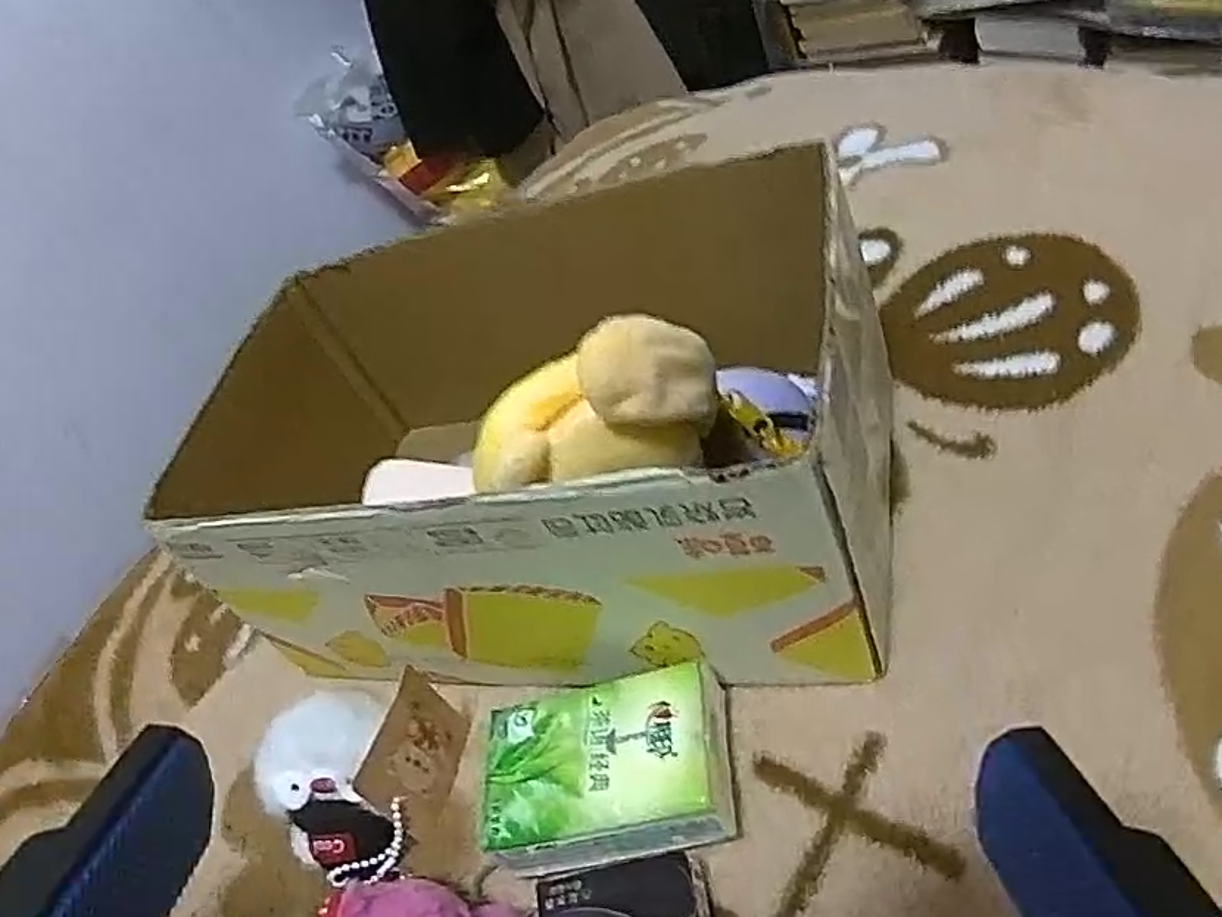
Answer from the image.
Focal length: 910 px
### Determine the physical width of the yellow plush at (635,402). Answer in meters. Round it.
0.04

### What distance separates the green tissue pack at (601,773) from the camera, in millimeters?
258

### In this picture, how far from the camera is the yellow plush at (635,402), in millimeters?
225

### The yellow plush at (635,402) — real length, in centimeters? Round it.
6

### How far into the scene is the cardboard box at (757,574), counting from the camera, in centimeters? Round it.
24

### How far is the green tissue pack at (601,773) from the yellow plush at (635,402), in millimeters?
111

